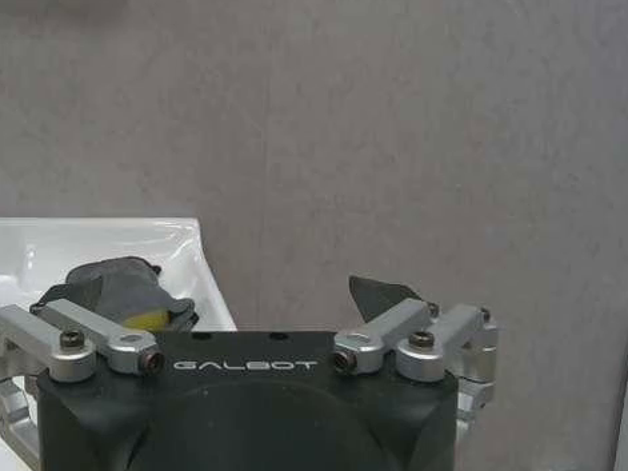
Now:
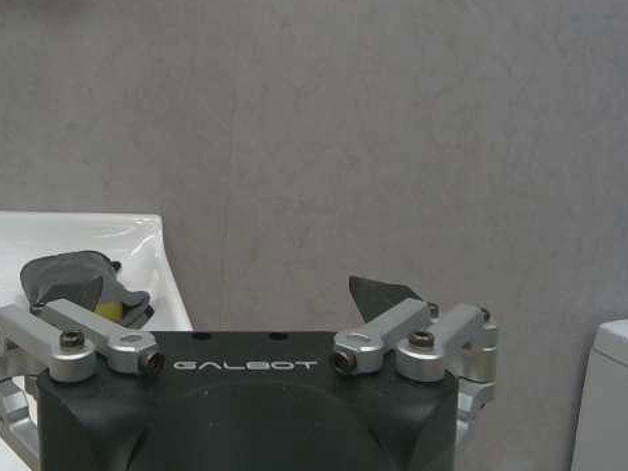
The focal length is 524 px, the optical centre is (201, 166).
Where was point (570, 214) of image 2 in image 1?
[611, 208]
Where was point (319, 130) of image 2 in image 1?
[353, 130]
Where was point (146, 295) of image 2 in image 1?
[190, 302]
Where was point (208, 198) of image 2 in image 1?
[244, 200]
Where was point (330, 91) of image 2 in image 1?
[364, 91]
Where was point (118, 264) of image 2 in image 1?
[158, 269]
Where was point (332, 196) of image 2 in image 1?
[367, 196]
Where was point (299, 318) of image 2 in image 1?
[336, 317]
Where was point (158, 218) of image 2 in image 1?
[195, 222]
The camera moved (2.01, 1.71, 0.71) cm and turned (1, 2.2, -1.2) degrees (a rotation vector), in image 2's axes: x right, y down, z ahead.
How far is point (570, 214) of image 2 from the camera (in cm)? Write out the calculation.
Match in image 1: (611, 208)
Lens distortion: too large to triangulate
Estimated depth ≈ 79.4 cm
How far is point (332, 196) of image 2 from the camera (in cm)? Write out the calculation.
Match in image 1: (367, 196)
Lens distortion: small
With the camera's turn undone = (367, 196) rotated by (-1, -2.2, 1.2) degrees = (345, 208)
Shift in x = 345 - 332 = 13 px
Pixels from centre = 345 - 201 = 144 px
Depth = (focal length · move right - pixels from centre · move ahead) / shift = (524 · 2.01 - 144 · 0.71) / 13 = (1053.24 - 102.24) / 13 = 951 / 13 = 73.2 cm
